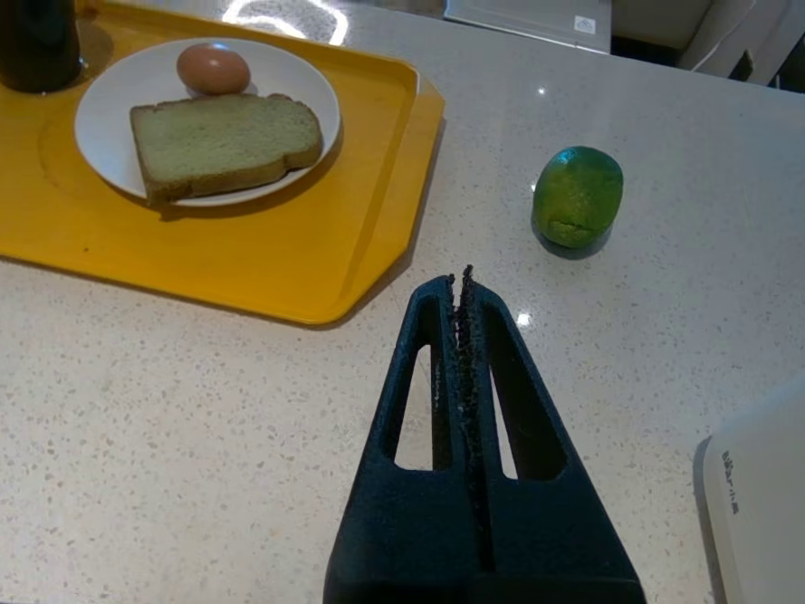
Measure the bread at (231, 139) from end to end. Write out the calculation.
Real size ≈ 13.4 cm
Edge pixels: (139, 157), (318, 123)
Size in the image = √((318 − 139)² + (157 − 123)²) = 182 px
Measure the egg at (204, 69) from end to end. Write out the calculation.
Real size ≈ 5.6 cm
Edge pixels: (177, 69), (248, 69)
Size in the image = 248 − 177 = 71 px
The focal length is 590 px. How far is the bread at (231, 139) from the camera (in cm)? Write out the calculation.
Depth = focal length × real size / size in the image = 590 × 13.4 / 182 = 43.4 cm
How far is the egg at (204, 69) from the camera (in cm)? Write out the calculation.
Depth = focal length × real size / size in the image = 590 × 5.6 / 71 = 46.5 cm
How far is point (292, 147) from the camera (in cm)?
43.7
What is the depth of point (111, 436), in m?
0.343
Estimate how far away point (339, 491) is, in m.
0.336
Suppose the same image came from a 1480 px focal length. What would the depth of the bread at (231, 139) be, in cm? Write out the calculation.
Depth = focal length × real size / size in the image = 1480 × 13.4 / 182 = 109.0 cm
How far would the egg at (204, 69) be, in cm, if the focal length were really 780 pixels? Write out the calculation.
Depth = focal length × real size / size in the image = 780 × 5.6 / 71 = 61.5 cm
